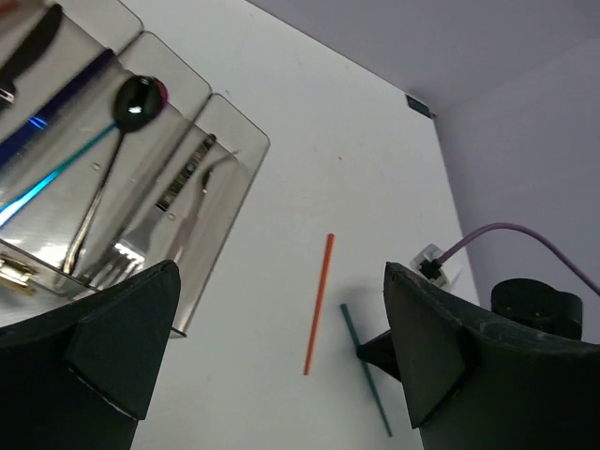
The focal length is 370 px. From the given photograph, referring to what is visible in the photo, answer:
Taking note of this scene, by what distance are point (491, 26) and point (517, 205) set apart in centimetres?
36.6

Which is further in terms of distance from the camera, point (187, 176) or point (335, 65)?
point (335, 65)

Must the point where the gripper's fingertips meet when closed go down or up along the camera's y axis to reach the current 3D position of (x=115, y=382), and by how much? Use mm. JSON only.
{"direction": "down", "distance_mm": 25}

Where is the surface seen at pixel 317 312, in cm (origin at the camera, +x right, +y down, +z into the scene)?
(3.0, 10.5, 45.9)

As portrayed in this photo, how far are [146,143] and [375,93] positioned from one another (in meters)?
0.50

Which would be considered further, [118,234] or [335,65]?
[335,65]

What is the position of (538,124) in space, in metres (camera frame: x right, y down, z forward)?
(0.522, -0.221, 0.773)

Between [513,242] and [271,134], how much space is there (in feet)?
2.00

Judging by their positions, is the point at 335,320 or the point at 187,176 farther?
the point at 335,320

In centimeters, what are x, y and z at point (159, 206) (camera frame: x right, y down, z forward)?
(-12.7, -2.1, 35.1)

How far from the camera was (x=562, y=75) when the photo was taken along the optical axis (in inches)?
29.42

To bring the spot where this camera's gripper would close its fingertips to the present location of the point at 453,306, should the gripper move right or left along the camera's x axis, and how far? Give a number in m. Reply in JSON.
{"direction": "right", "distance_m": 0.047}

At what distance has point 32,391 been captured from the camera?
6.8 cm

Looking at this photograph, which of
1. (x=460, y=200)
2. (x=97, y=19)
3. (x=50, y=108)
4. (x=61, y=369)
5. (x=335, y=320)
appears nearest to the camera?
(x=61, y=369)

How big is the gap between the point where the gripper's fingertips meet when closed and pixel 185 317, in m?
0.23

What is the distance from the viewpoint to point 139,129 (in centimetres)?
36.0

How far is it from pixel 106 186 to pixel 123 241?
5.3 cm

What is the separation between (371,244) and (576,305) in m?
0.29

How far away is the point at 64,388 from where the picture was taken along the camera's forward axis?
7.7 centimetres

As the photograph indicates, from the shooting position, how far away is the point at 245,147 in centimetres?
41.9

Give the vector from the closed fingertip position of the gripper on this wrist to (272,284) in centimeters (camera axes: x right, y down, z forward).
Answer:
(-1.8, 4.8, 27.6)

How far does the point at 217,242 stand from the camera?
0.39 meters

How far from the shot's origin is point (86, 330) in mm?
85

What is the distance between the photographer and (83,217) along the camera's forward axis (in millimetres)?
308

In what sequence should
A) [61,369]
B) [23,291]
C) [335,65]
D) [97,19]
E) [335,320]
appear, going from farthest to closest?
[335,65], [335,320], [97,19], [23,291], [61,369]

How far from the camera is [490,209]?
2.729 feet

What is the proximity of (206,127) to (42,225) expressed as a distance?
0.19m
